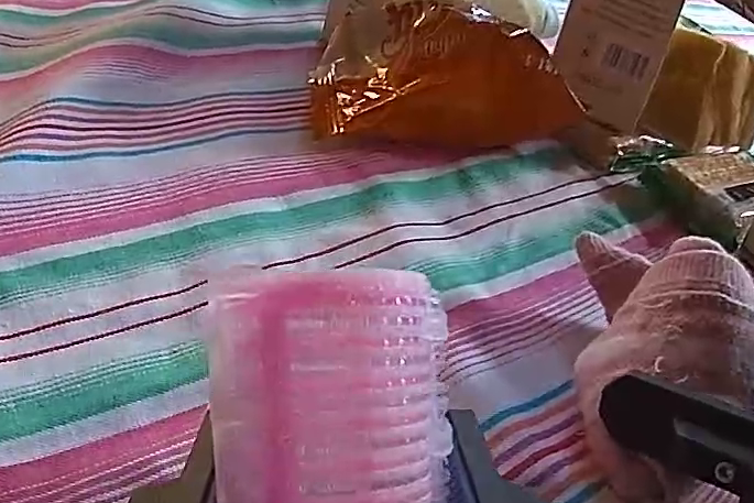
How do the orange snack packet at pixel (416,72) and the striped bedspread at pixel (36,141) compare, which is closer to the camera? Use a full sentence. Checking the orange snack packet at pixel (416,72) against the striped bedspread at pixel (36,141), the one with less depth is the striped bedspread.
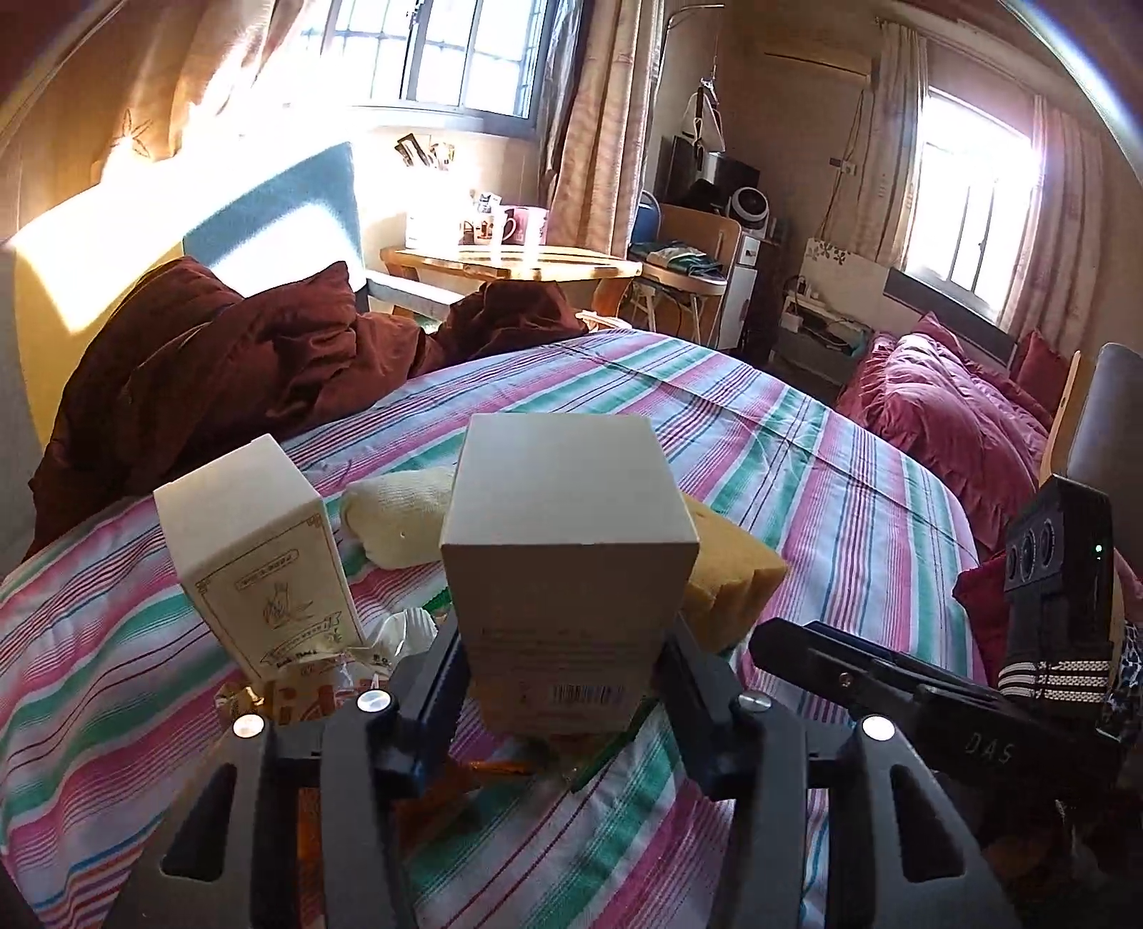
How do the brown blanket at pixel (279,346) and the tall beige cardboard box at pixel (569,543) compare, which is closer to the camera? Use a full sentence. Checking the brown blanket at pixel (279,346) against the tall beige cardboard box at pixel (569,543), the one with less depth is the tall beige cardboard box.
